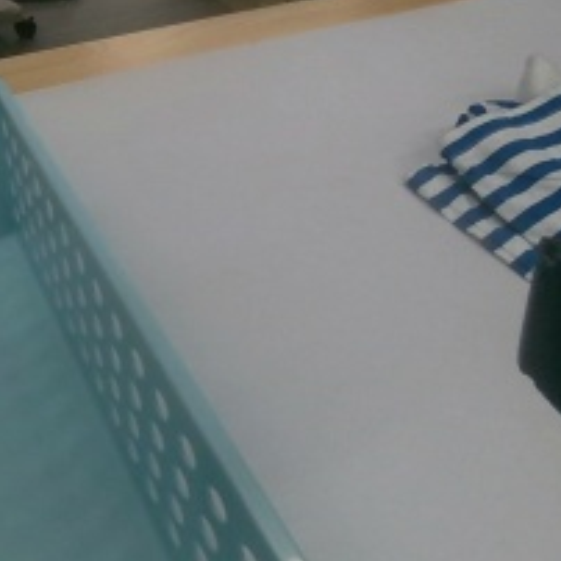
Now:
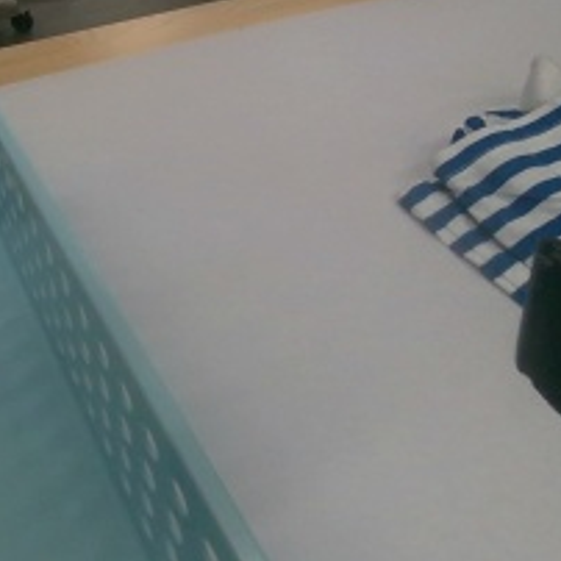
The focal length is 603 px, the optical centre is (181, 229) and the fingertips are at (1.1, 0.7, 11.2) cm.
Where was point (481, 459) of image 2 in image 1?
[491, 453]
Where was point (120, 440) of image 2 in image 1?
[150, 447]
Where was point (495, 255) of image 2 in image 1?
[495, 229]
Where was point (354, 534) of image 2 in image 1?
[368, 537]
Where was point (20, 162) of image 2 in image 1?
[50, 169]
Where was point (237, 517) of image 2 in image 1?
[278, 523]
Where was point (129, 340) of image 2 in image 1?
[164, 345]
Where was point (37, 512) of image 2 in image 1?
[59, 518]
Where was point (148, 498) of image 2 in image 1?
[178, 505]
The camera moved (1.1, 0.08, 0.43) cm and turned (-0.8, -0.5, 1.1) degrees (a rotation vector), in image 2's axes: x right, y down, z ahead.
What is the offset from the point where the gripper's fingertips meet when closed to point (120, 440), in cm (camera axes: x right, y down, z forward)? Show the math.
In image 1: (150, 447)
Lens distortion: small
Without the rotation = (150, 447) rotated by (0.8, 0.5, -1.1) degrees = (160, 438)
Shift in x = 160 − 120 = 40 px
Pixels from centre = 160 − 181 = -21 px
Depth = (focal length × move right − pixels from centre × move ahead) / shift = (603 × 1.1 − (-21) × 0.43) / 40 = (663.3 − (-9.03)) / 40 = 672.33 / 40 = 16.8 cm
Right of the camera = (x − centre x) × depth / focal length = (120 − 181) × 16.8 / 603 = -1.7 cm
Down from the camera = (y − centre y) × depth / focal length = (440 − 229) × 16.8 / 603 = 5.9 cm
From the fingertips = (right, down, depth) − fingertips = (-1.7, 5.9, 16.8) − (1.1, 0.7, 11.2) = (-2.8, 5.2, 5.6) cm
Between the fingers? no
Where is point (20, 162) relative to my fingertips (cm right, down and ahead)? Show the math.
In image 1: (50, 169)
Lens distortion: small
Without the rotation = (50, 169) rotated by (0.8, 0.5, -1.1) degrees = (54, 163)
Shift in x = 54 − 20 = 34 px
Pixels from centre = 54 − 181 = -127 px
Depth = (focal length × move right − pixels from centre × move ahead) / shift = (603 × 1.1 − (-127) × 0.43) / 34 = (663.3 − (-54.61)) / 34 = 717.91 / 34 = 21.1 cm
Right of the camera = (x − centre x) × depth / focal length = (20 − 181) × 21.1 / 603 = -5.6 cm
Down from the camera = (y − centre y) × depth / focal length = (162 − 229) × 21.1 / 603 = -2.3 cm
From the fingertips = (right, down, depth) − fingertips = (-5.6, -2.3, 21.1) − (1.1, 0.7, 11.2) = (-6.7, -3.0, 9.9) cm
Between the fingers? no
